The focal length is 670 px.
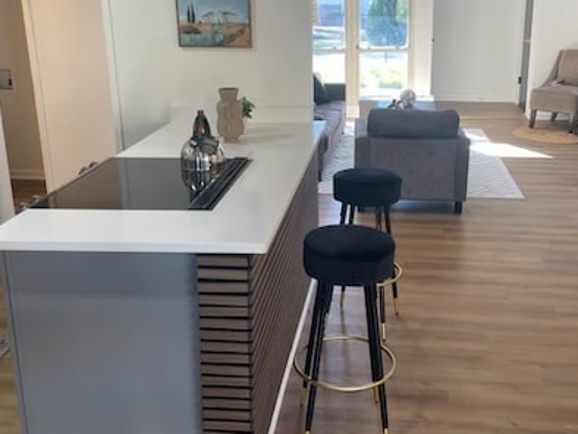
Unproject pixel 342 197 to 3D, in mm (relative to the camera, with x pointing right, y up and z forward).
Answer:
(283, 105, 3524)

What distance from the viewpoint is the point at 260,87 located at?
4.09m

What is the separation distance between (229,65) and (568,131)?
17.6 ft

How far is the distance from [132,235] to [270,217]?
0.46m

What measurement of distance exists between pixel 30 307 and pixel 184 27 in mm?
2217

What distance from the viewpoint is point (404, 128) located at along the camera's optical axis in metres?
5.10

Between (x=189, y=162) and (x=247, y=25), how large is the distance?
1.39 m

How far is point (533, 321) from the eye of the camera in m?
3.60

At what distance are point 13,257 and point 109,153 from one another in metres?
3.24

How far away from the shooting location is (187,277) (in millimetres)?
2311

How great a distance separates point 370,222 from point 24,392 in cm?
319

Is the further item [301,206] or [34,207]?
[301,206]

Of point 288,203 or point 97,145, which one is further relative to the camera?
point 97,145

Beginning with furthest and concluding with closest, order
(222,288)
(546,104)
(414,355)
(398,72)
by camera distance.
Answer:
(398,72) > (546,104) > (414,355) > (222,288)

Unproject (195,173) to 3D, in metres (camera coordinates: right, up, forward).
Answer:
(-0.39, 0.19, 2.90)

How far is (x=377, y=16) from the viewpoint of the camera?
8.95 m

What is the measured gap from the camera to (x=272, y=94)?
13.4 feet

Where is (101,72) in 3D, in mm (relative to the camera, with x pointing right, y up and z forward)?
(-1433, 1118, 5285)

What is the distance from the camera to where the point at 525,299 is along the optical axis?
385 centimetres

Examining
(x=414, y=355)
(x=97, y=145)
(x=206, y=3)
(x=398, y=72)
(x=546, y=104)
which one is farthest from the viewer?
(x=398, y=72)

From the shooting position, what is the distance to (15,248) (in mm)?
2192

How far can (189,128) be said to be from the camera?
12.7 ft

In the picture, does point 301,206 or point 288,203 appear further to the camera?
point 301,206
